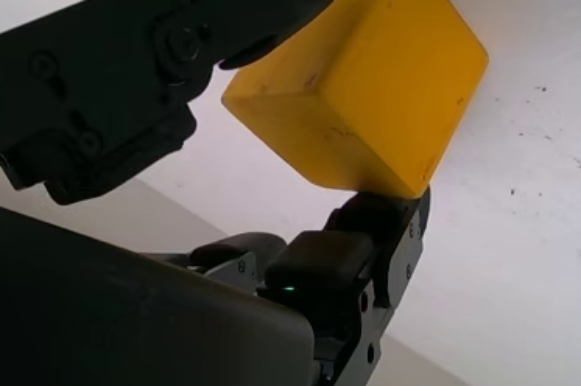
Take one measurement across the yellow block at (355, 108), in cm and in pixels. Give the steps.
True size ~ 6.3 cm
Opposite edges: (293, 167), (459, 14)
Size in pixels = sqrt((459 - 293)**2 + (167 - 14)**2) = 226 px
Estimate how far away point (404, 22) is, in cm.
15.3
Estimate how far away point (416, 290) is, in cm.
45.1
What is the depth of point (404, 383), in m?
0.87
